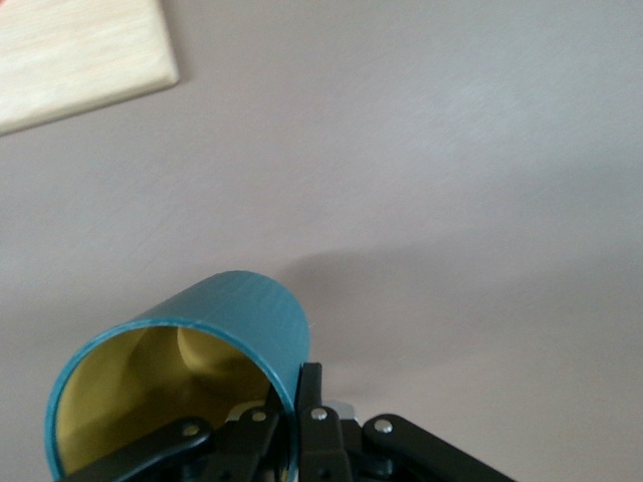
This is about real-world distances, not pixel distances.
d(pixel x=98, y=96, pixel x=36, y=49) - 0.048 metres
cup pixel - x=180, y=372
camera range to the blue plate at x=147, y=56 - not in frame
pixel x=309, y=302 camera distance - 0.275 metres
